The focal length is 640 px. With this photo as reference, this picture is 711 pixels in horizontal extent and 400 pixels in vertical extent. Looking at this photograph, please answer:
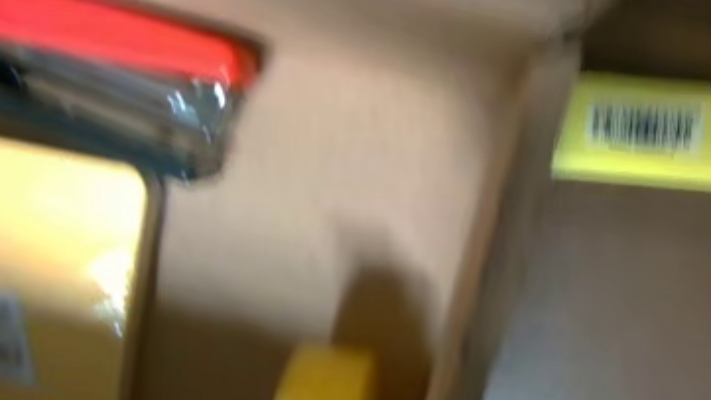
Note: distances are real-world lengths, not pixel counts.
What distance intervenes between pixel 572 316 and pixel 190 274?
0.113 meters

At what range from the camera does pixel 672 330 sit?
0.566 feet

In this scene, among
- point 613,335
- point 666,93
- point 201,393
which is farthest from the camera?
point 201,393

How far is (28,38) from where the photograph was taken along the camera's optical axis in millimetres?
179

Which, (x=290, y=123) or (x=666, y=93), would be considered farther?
(x=290, y=123)

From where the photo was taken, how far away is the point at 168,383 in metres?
0.200

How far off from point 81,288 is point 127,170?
0.118 feet

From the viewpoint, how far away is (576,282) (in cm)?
17.7

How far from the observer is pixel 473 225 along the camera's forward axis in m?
0.172

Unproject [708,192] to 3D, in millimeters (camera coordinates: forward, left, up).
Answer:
(168, -99, 2)

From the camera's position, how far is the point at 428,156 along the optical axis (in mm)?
182

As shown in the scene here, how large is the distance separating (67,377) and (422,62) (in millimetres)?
134

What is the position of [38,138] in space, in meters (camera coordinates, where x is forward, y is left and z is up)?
(0.195, 0.088, 0.017)

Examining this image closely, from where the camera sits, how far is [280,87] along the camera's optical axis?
18.8 cm

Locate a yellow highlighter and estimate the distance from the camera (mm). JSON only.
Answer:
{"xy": [710, 142], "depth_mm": 153}

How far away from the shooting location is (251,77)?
0.184 meters

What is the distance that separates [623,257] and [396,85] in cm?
8.1
